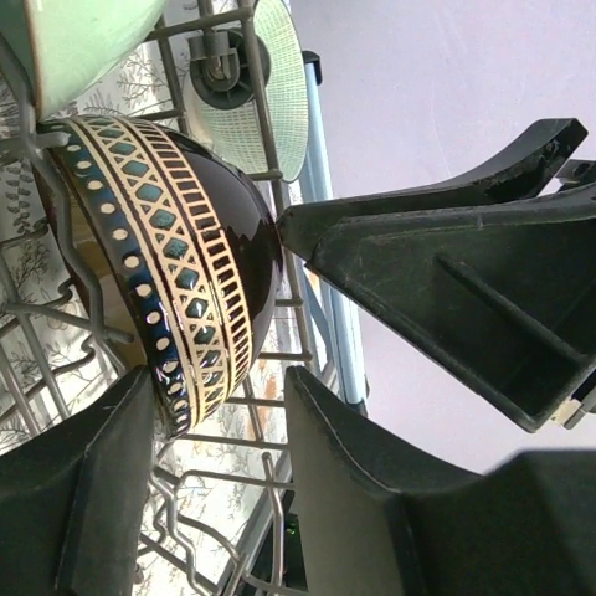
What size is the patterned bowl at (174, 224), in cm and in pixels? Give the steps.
True size ≈ 8.3 cm
Opposite edges: (129, 119), (235, 386)
Size in pixels = √((235 − 129)² + (386 − 119)²) = 287 px
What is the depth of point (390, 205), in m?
0.191
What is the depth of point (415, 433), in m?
0.766
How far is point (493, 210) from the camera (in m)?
0.144
